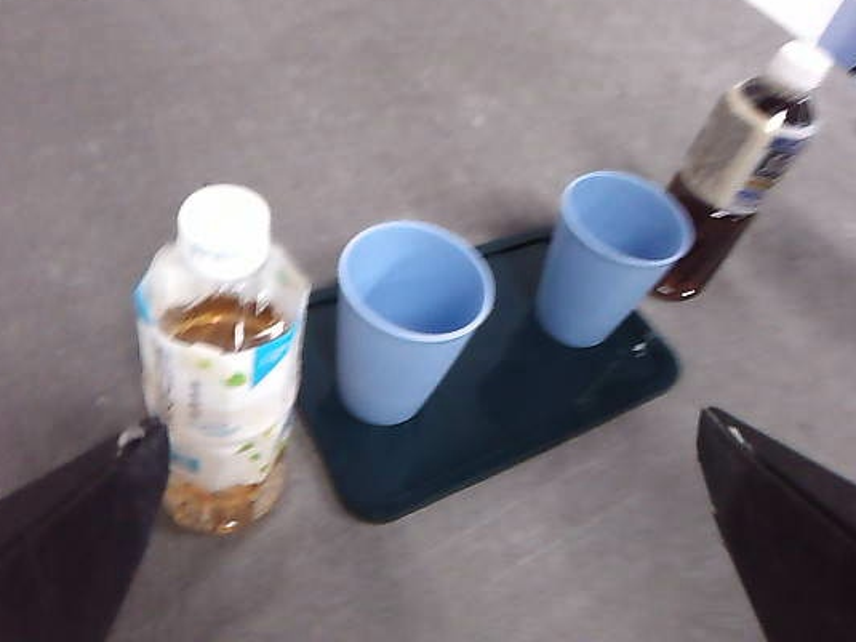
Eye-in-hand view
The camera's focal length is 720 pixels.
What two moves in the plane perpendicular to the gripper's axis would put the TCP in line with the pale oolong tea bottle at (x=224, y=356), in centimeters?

7.9 centimeters to the left, then 5.6 centimeters down

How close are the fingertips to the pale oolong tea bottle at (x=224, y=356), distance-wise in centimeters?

16.4 centimeters

